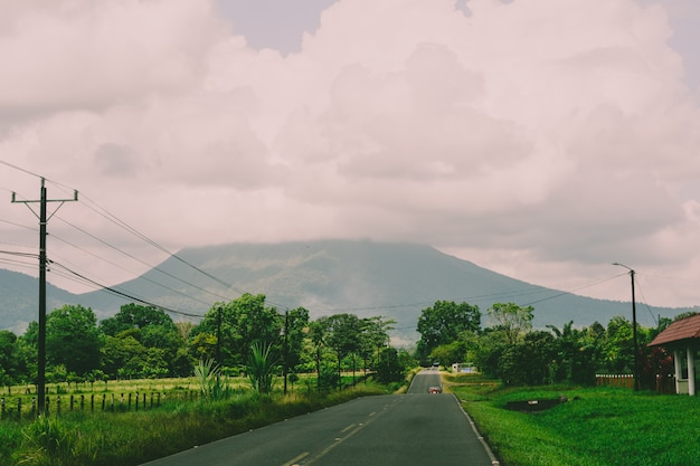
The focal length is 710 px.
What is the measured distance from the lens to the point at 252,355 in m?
38.5

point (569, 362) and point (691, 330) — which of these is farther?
point (569, 362)

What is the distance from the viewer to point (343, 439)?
22.0m

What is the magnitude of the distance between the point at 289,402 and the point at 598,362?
42998 mm

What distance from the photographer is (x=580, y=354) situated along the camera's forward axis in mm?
70000

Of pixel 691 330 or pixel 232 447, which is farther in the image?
pixel 691 330

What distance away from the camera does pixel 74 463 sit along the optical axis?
16047 millimetres

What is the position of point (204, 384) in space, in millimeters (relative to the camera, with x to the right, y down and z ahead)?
(-6741, 7025, 32625)

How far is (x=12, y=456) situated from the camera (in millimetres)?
16031

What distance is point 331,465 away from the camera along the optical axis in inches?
629

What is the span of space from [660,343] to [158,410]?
30.6 m

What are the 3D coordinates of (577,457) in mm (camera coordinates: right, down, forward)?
(6298, 6221, 19547)

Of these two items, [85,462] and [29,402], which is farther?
[29,402]

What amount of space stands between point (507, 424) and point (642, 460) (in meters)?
9.31

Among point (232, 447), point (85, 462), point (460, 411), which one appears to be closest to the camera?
point (85, 462)

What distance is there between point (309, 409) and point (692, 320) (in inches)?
901

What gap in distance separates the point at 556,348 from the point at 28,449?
63.6 m

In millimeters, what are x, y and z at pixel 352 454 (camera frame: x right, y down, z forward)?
(71, 5658, 18047)

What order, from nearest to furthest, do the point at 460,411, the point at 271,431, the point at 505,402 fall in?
the point at 271,431
the point at 460,411
the point at 505,402

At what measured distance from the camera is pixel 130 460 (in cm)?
1752

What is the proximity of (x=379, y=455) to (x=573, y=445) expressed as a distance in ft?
32.1

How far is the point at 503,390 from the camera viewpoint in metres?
73.4

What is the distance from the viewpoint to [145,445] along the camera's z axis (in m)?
18.9
